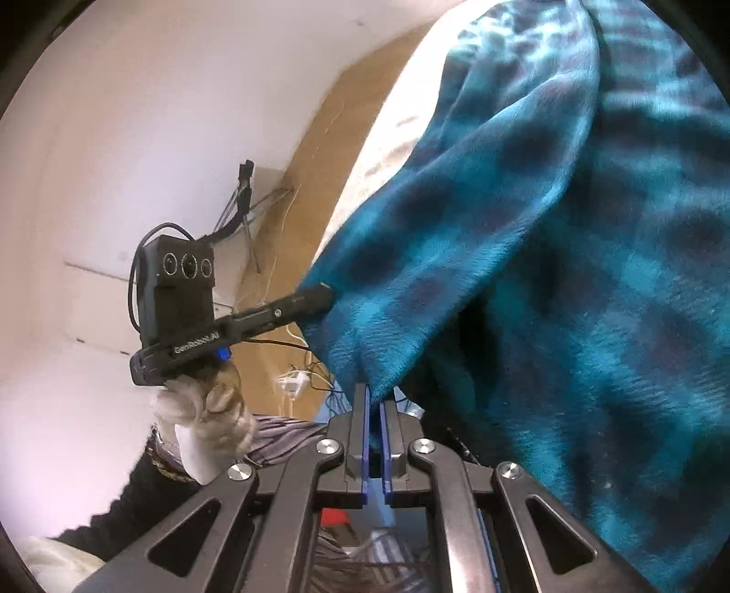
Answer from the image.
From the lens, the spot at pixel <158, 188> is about 1.61 m away.
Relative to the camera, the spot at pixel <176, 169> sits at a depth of 1.61 m.
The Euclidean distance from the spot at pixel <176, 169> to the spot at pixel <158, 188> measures 0.21 m.
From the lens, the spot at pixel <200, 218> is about 1.91 m away.
